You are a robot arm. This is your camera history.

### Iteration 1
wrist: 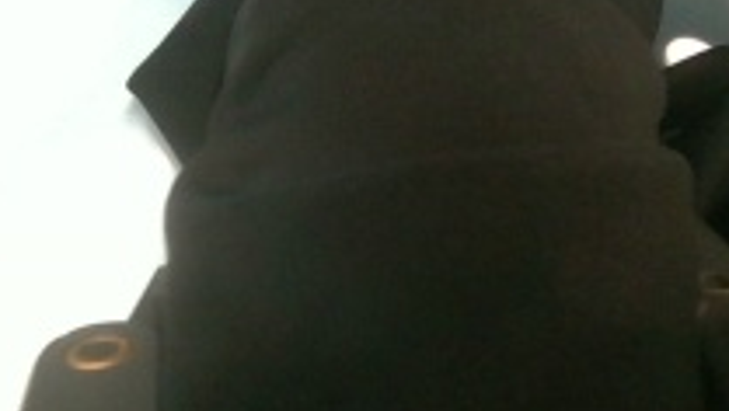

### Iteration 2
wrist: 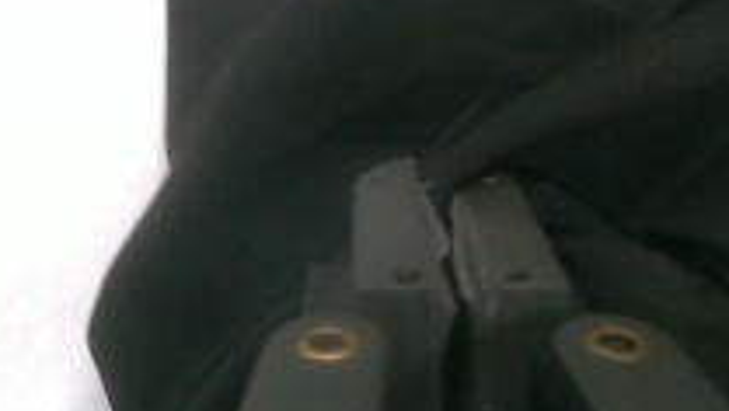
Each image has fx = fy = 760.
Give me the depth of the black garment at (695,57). Roughly 16 centimetres.
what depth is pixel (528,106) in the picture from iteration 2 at Close to 14 centimetres.
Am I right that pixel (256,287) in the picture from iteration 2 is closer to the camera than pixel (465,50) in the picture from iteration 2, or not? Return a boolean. True
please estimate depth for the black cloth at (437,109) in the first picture Somewhere near 6 centimetres.
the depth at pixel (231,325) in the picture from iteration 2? That's 14 centimetres.
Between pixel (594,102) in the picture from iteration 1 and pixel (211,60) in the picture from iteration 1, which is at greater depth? That's pixel (211,60) in the picture from iteration 1.
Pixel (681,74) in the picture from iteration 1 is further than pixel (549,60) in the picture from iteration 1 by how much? Around 3 centimetres deeper.
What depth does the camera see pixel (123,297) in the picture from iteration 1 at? It's about 10 centimetres away.
